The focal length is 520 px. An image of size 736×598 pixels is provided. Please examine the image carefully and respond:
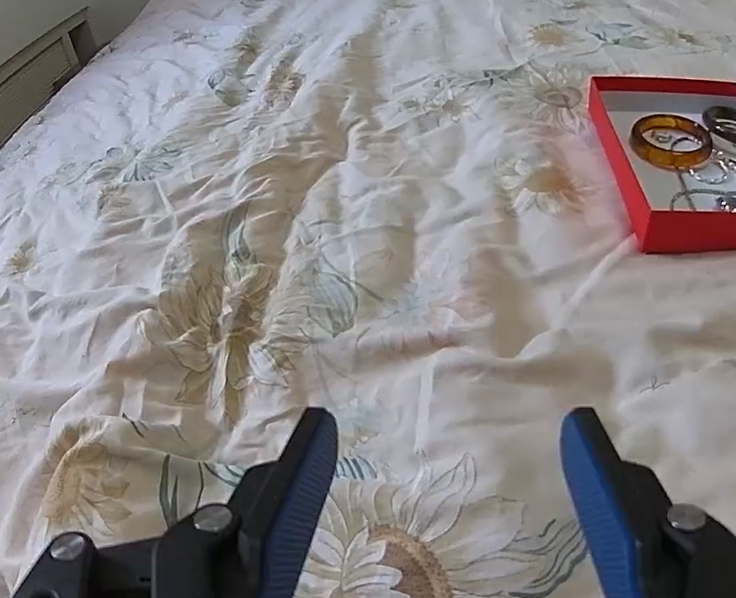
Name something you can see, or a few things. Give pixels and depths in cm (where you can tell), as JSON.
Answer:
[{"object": "amber bangle", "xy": [669, 143]}, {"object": "sunflower bedspread", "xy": [331, 221], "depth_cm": 41.8}, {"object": "dark bangle", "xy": [735, 126]}]

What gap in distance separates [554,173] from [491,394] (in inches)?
8.54

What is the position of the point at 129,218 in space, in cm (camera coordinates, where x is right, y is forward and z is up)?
(-23.6, 46.4, 7.5)

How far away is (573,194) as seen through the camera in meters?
0.375

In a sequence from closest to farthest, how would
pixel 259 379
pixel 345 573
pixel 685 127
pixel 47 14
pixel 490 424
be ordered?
pixel 345 573 < pixel 490 424 < pixel 259 379 < pixel 685 127 < pixel 47 14

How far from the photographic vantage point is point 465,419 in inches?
9.94

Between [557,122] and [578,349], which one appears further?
[557,122]

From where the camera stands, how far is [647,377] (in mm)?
255

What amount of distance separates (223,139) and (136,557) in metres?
0.535

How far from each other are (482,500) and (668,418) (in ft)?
0.369

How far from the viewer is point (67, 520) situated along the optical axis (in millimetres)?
227

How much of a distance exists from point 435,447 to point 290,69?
60.3cm

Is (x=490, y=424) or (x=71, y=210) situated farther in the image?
(x=71, y=210)

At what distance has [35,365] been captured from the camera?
36.3 cm

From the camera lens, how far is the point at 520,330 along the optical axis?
0.986 ft

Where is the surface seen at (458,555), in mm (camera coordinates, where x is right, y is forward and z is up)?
(36, 202, -112)

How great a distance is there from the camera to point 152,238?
43.5 centimetres

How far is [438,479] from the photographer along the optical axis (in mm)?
230
